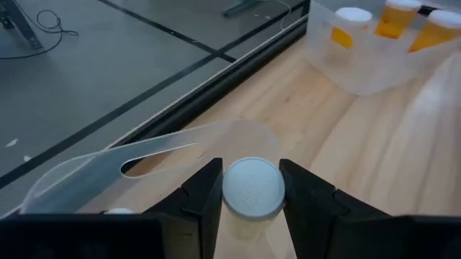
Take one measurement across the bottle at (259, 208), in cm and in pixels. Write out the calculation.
Physical span ≈ 2.1 cm
Edge pixels: (226, 206), (280, 210)
Span in pixels = √((280 - 226)² + (210 - 206)²) = 54 px
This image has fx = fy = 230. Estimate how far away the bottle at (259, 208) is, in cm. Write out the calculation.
Distance = focal length × physical span / span in pixels = 230 × 2.1 / 54 = 8.9 cm
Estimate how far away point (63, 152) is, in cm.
124.5
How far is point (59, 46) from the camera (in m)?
1.98
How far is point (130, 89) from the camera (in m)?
1.63
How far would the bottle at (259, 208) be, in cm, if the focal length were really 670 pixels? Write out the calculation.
Distance = focal length × physical span / span in pixels = 670 × 2.1 / 54 = 26.1 cm
